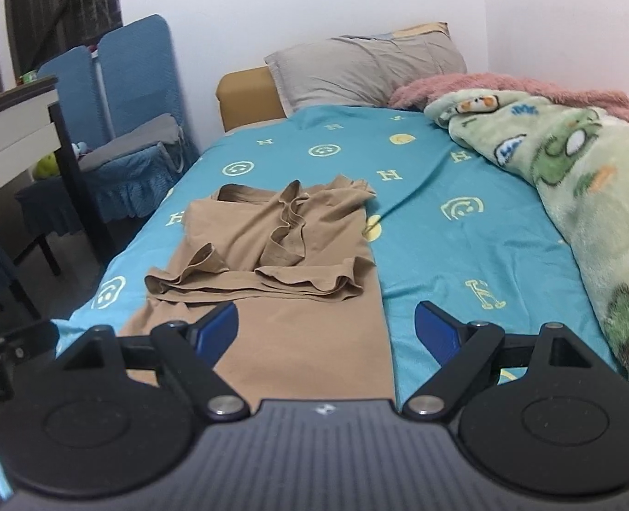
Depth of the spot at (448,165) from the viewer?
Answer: 25.3 inches
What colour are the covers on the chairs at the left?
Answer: Blue
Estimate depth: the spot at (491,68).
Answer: 44.2 inches
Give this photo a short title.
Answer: Garment laid on a bed
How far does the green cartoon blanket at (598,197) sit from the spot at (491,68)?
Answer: 46.1 inches
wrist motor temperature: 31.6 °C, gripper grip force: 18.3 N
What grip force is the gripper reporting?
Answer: 18.3 N
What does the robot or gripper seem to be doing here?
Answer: It seems to be folding or straightening a piece of clothing.
